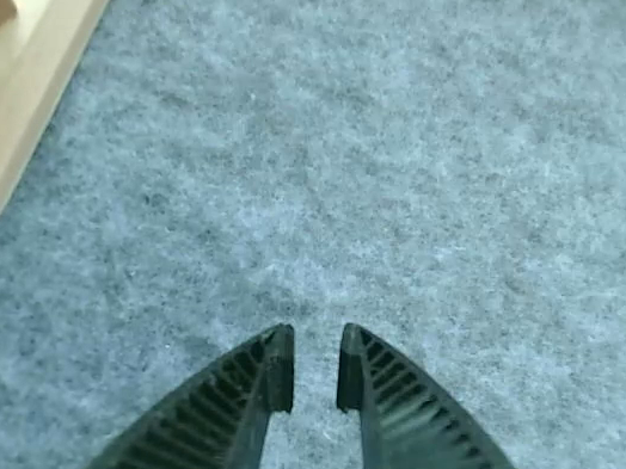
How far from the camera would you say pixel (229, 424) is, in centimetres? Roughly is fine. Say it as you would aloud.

Nine centimetres.

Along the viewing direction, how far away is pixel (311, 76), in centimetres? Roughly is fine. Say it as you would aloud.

Seventeen centimetres.

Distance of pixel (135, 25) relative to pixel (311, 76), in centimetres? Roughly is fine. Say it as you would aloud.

Five centimetres.

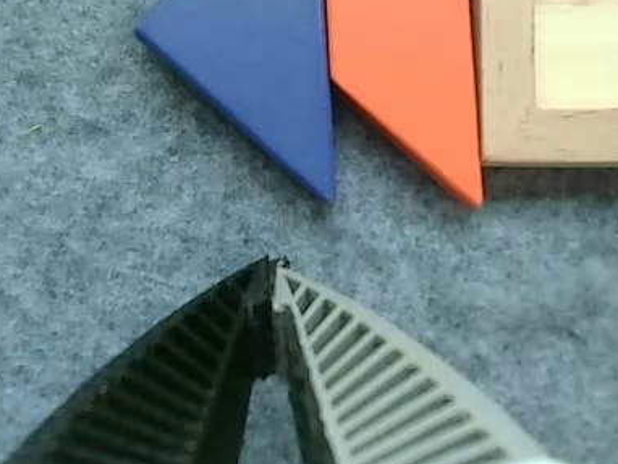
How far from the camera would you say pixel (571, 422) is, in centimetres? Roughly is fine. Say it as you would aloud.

Thirteen centimetres.

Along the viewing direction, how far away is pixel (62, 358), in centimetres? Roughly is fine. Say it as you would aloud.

Fourteen centimetres.

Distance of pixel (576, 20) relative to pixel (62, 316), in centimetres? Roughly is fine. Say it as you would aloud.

Eleven centimetres.

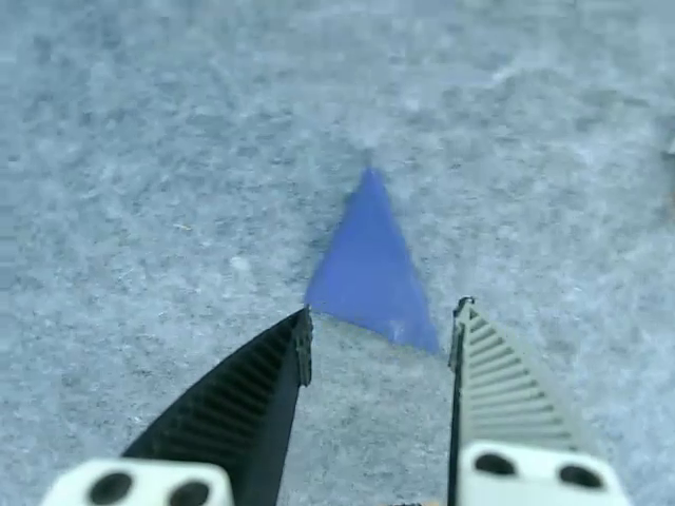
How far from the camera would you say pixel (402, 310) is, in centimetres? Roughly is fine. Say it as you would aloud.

Fifteen centimetres.

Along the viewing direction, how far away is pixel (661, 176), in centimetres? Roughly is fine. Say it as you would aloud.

Thirteen centimetres.

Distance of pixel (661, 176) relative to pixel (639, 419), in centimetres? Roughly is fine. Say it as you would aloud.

Ten centimetres.

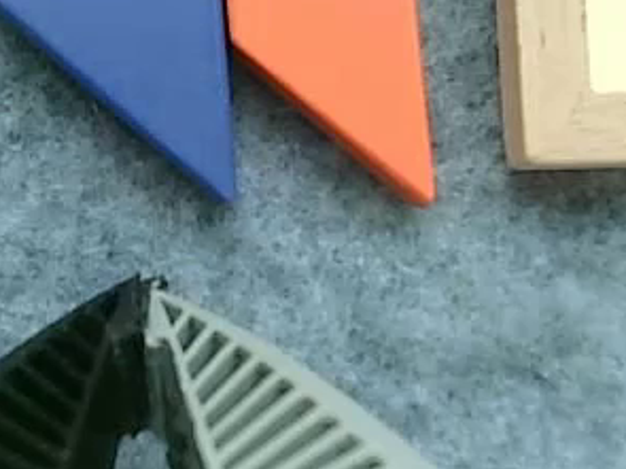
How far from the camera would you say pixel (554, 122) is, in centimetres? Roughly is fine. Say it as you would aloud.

Thirteen centimetres.

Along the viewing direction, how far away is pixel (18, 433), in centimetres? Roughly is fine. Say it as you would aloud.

Ten centimetres.

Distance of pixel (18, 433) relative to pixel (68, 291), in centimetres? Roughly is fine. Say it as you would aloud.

Four centimetres.

